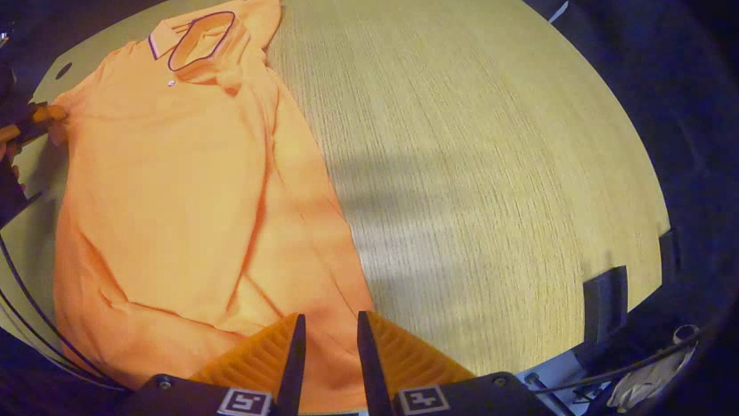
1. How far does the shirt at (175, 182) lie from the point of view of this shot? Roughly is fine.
8 inches
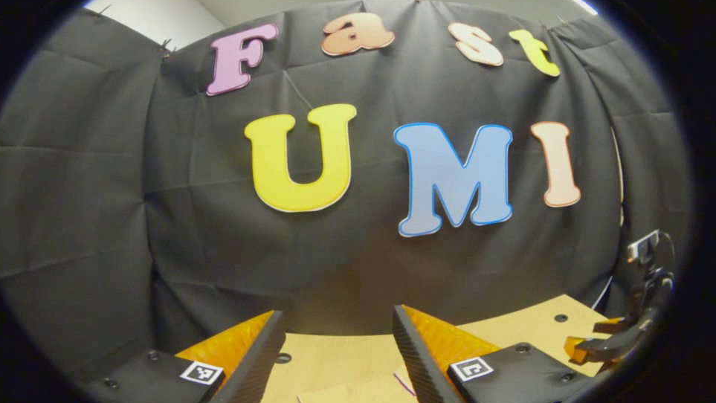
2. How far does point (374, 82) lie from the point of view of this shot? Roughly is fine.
28 inches
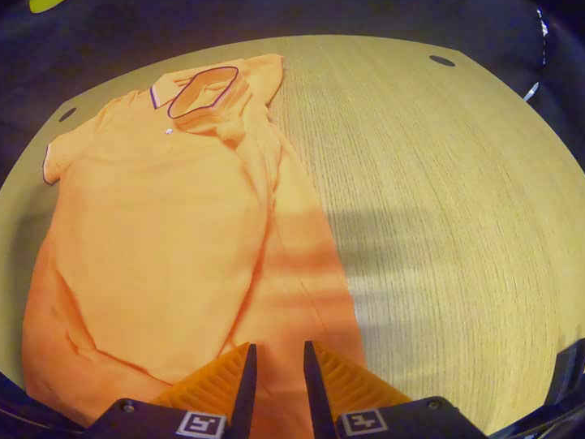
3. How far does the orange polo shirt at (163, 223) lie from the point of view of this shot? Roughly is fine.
7 inches
